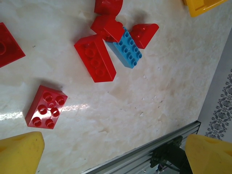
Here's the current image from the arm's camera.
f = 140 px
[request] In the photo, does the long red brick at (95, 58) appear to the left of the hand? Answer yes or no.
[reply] yes
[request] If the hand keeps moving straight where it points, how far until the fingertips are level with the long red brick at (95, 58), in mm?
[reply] 117 millimetres
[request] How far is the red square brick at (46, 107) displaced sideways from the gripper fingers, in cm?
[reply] 8.2 centimetres to the left
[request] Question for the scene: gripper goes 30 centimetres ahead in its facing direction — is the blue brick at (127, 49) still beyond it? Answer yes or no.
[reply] no
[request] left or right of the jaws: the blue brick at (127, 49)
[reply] right
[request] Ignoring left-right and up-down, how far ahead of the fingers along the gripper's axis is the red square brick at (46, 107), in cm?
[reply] 7.3 centimetres
